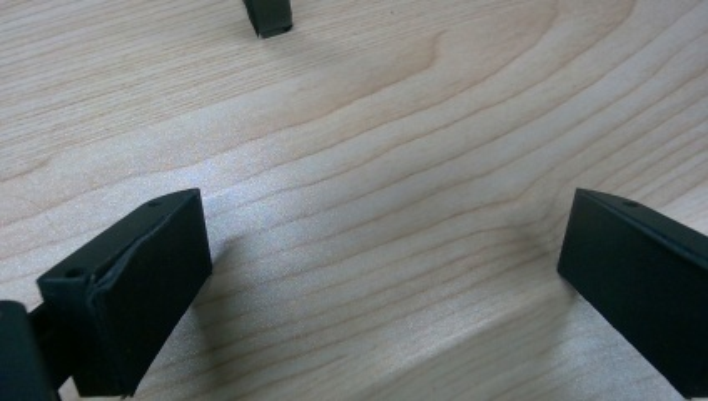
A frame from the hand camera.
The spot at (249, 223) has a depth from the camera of 0.076 m.
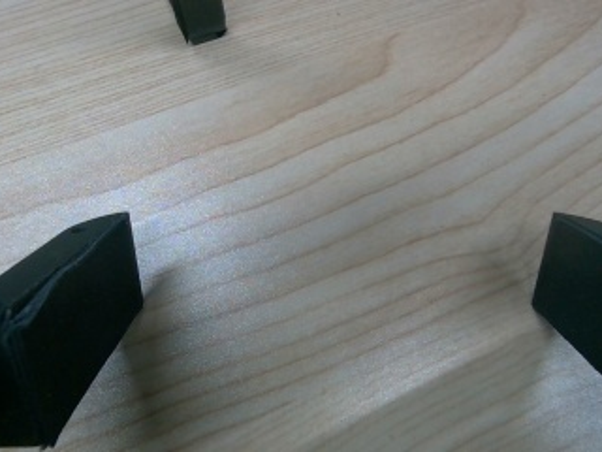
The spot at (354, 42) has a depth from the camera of 0.097 m.
